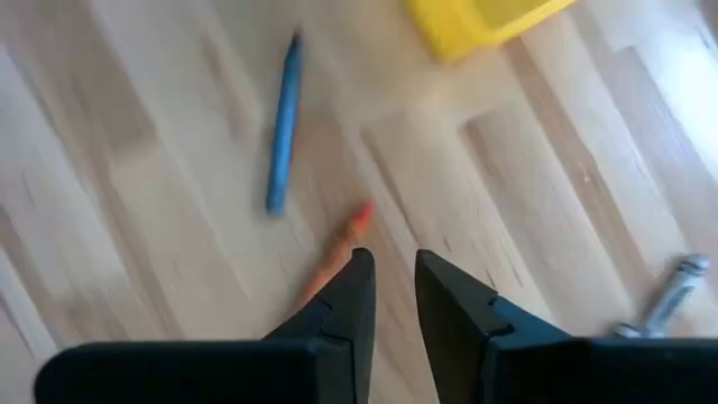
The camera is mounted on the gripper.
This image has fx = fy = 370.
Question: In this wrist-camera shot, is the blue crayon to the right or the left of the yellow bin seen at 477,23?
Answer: left

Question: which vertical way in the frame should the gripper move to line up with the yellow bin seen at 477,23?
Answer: up

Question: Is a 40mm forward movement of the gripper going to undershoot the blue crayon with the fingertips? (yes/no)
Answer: yes

